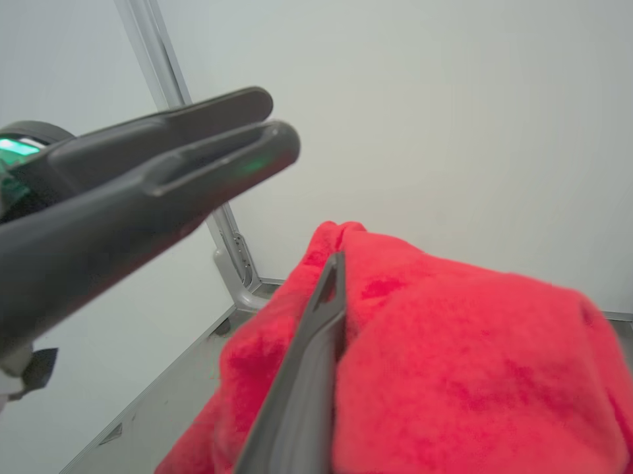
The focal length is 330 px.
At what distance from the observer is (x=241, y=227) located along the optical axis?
0.908 metres

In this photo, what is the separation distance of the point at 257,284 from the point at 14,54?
0.700 meters

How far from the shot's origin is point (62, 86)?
53.5cm

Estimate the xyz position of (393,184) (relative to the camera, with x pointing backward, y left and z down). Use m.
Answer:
(-0.645, -0.157, -0.106)

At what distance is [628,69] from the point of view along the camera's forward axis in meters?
0.399

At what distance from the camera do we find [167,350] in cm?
71.9

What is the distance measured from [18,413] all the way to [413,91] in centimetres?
82.4

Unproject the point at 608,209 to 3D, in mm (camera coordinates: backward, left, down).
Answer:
(-487, -481, -45)

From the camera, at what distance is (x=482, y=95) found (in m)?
0.500

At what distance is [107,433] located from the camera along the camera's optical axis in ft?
2.047

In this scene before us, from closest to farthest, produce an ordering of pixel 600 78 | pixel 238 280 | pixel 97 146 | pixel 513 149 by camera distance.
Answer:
pixel 97 146 < pixel 600 78 < pixel 513 149 < pixel 238 280

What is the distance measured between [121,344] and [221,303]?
24.5cm

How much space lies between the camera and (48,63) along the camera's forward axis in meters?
0.519

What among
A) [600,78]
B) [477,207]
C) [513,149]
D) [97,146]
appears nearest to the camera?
[97,146]

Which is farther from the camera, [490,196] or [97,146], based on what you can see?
[490,196]

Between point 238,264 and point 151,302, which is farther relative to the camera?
point 238,264

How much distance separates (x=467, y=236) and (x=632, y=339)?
36.4 cm

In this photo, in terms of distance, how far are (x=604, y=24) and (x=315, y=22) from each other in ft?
1.438

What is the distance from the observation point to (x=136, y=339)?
66.3 centimetres

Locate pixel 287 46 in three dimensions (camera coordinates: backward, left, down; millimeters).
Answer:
(-612, 54, -361)

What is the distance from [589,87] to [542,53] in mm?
83

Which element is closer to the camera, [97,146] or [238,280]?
[97,146]

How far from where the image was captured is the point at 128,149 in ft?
0.373
